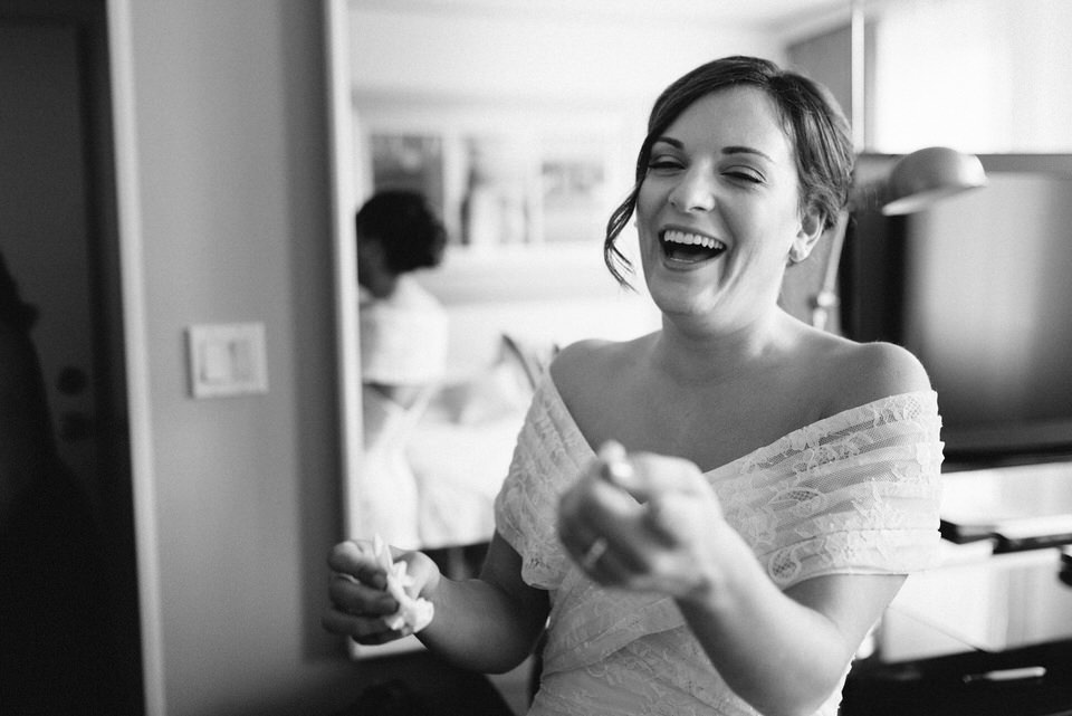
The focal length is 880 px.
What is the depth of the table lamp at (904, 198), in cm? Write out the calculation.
Edge pixels: (809, 322), (977, 156)
Real size ≈ 35.1 cm
Size in the image = √((977 - 809)² + (322 - 156)²) = 236 px
Depth = focal length × real size / size in the image = 880 × 35.1 / 236 = 130.9 cm
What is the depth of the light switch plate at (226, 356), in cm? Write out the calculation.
Edge pixels: (187, 360), (267, 360)
Real size ≈ 13.3 cm
Size in the image = 267 - 187 = 80 px
Depth = focal length × real size / size in the image = 880 × 13.3 / 80 = 146.3 cm
